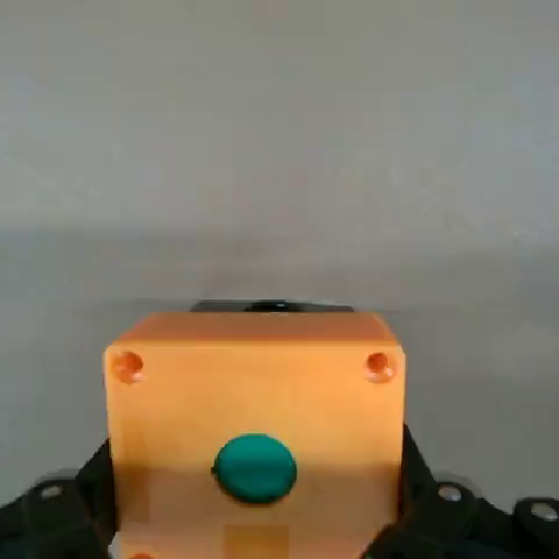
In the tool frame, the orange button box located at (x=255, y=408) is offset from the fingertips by 0.00 meters left, 0.02 meters up and 0.04 meters back.
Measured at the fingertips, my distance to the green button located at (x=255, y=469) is 0.04 meters.
